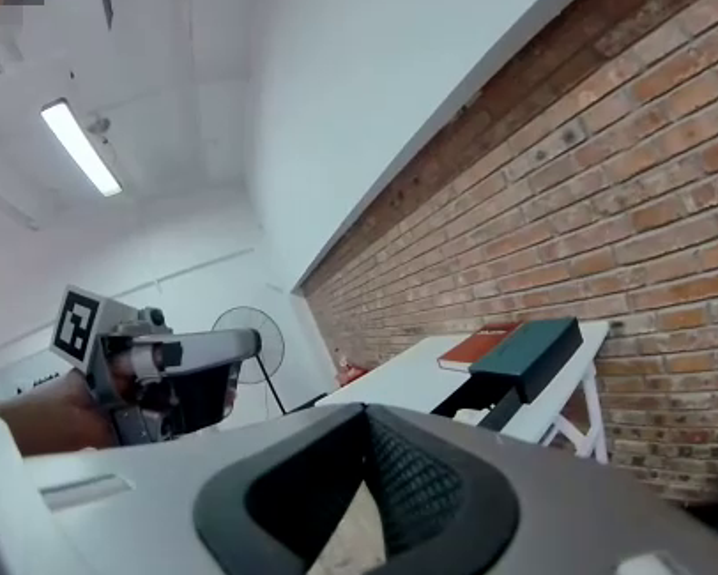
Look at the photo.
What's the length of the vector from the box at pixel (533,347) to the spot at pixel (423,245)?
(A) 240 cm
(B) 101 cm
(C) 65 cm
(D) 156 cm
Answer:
C
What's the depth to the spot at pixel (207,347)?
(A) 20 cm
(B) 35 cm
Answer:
A
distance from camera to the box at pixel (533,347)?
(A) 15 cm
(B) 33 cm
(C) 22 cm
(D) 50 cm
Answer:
D
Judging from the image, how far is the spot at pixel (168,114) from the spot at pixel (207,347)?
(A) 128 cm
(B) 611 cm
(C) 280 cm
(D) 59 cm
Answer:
C
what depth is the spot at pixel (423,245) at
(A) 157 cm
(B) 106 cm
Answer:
B
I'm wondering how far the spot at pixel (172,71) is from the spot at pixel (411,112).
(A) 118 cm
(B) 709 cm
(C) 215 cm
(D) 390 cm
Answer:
C
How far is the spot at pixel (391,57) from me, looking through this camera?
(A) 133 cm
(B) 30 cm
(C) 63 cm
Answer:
C
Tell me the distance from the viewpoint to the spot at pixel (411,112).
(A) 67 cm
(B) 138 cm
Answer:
A
